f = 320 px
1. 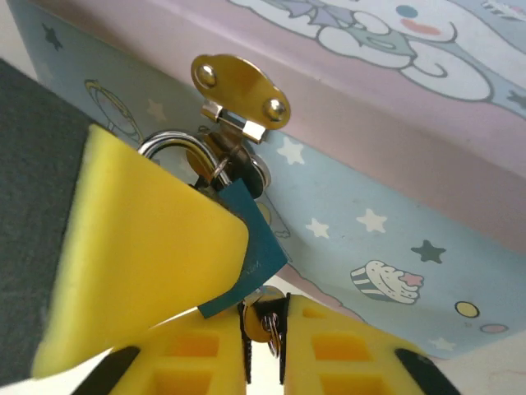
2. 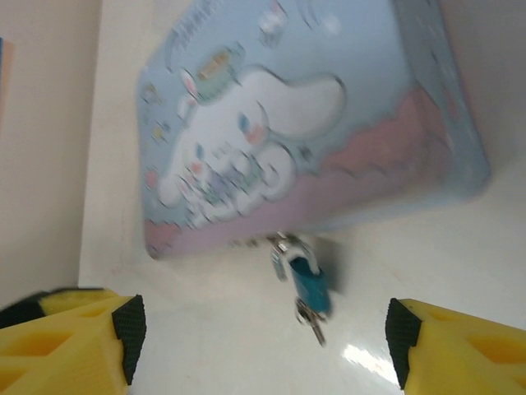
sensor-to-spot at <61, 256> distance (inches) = 25
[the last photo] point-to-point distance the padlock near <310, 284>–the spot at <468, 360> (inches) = 4
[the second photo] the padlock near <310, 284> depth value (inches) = 7
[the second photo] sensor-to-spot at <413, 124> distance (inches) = 3
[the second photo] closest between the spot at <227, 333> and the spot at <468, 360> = spot at <468, 360>
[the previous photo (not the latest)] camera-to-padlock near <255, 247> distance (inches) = 3
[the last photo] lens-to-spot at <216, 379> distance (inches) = 10
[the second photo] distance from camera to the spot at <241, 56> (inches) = 5
